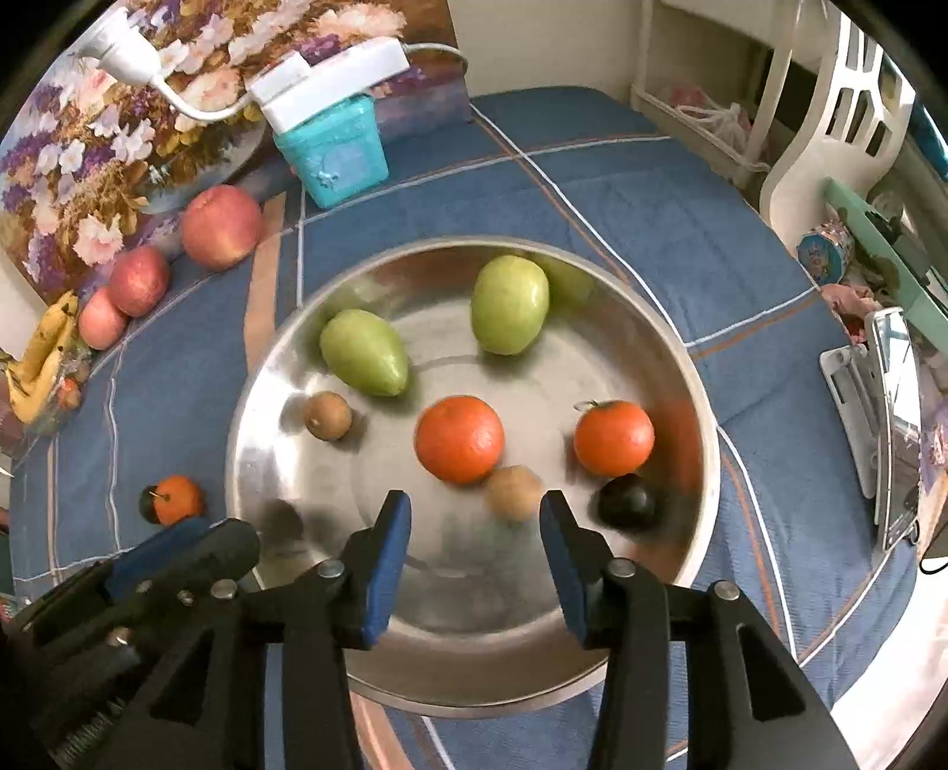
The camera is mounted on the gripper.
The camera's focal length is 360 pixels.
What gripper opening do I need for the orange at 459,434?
3.6 cm.
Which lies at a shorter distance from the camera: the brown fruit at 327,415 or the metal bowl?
The metal bowl.
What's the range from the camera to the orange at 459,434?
14.2 cm.
